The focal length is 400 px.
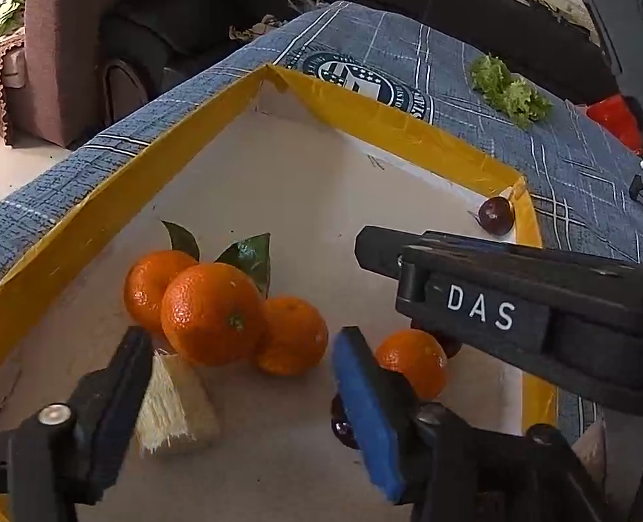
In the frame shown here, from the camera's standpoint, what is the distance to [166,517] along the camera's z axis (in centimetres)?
11.7

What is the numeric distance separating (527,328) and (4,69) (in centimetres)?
156.4

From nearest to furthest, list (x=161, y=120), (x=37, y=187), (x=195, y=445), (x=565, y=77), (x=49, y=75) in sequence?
(x=195, y=445)
(x=37, y=187)
(x=161, y=120)
(x=49, y=75)
(x=565, y=77)

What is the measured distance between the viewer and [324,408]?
166mm

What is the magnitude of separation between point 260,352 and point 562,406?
0.192m

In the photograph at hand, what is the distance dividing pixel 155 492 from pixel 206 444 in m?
0.028

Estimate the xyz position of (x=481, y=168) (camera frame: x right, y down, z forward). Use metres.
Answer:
(0.127, -0.068, 0.292)

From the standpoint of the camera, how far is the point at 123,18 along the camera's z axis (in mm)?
971

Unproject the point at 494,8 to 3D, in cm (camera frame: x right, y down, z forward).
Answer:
(70.1, -90.4, 120.0)

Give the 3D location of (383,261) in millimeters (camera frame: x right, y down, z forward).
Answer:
(25, 0, 158)

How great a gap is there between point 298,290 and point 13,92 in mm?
1489

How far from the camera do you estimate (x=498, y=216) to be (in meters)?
0.276

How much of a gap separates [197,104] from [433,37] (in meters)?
0.513

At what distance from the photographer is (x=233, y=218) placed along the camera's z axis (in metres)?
0.219

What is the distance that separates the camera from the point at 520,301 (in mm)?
75

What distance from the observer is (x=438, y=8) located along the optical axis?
48.86 inches

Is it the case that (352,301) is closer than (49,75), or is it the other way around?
(352,301)

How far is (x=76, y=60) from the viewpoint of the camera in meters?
0.990

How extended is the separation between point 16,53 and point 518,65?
181.3 cm

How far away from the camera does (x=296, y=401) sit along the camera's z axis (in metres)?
0.164

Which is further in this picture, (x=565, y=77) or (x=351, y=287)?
(x=565, y=77)

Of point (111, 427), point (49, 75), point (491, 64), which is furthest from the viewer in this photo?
point (49, 75)
